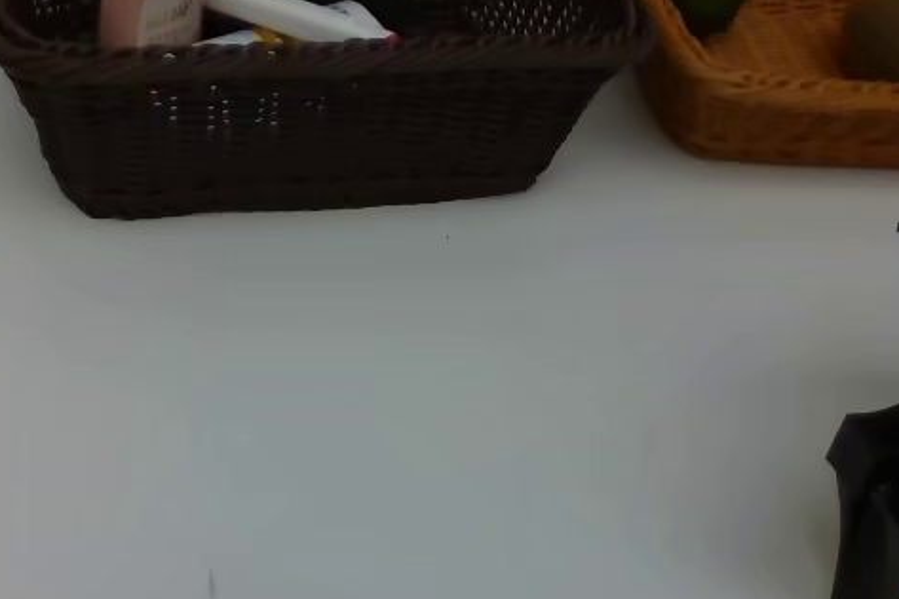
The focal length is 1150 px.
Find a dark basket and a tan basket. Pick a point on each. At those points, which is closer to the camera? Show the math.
Dark basket: pixel (464, 111), depth ≈ 52.2 cm
Tan basket: pixel (761, 96), depth ≈ 58.1 cm
Comparison: 52.2 < 58.1
Closer: dark basket
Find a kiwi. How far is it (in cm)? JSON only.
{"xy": [896, 31], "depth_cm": 65.6}
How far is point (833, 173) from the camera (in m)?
0.663
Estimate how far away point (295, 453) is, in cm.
46.7
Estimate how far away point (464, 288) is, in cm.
54.8
